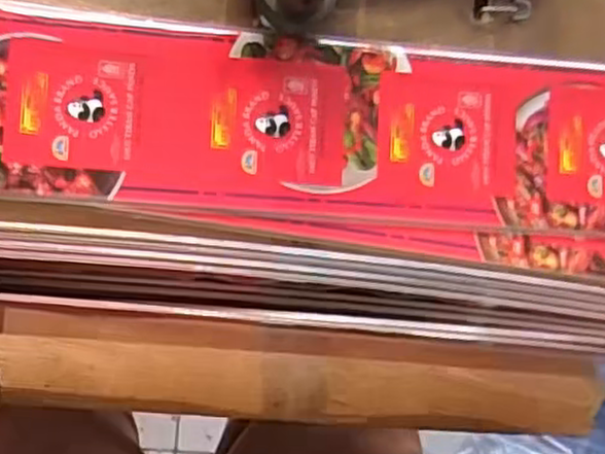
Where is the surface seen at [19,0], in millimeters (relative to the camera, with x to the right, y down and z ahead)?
(-164, -131, 426)

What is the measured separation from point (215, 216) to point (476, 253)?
0.160 m

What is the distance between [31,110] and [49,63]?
0.096ft

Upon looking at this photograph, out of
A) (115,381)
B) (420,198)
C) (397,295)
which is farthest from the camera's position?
(420,198)

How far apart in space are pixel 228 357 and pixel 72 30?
0.207 metres

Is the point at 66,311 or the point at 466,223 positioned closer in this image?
the point at 66,311

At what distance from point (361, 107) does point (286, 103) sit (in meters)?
0.046

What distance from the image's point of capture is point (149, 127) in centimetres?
42.4

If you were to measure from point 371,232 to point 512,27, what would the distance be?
0.167m

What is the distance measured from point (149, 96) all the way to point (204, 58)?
4.0 cm

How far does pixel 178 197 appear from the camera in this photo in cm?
42.4

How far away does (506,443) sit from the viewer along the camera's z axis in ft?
3.692

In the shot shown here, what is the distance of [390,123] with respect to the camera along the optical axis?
459 mm

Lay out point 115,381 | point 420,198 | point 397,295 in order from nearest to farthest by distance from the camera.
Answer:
point 397,295 < point 115,381 < point 420,198

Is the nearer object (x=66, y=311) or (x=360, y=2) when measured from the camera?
(x=66, y=311)

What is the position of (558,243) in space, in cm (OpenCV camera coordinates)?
(15.5, 1.1, 47.8)

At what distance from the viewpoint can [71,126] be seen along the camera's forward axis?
1.355 feet

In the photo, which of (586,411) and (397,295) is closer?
(397,295)

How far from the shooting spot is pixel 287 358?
0.436 meters

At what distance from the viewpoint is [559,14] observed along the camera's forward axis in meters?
0.510

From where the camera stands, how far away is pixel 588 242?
48.1 cm

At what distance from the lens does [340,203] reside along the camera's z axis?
0.445 m

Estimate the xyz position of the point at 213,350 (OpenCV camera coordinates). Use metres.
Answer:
(-0.052, 0.071, 0.426)
